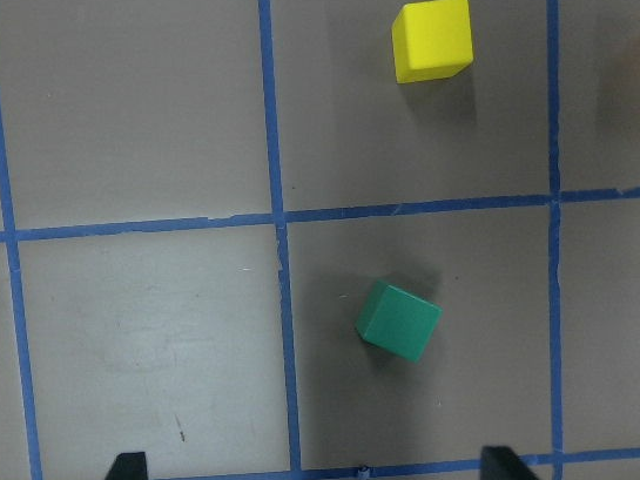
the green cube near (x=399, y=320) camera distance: 439 mm
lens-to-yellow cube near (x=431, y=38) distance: 413 mm
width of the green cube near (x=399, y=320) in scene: 61 mm
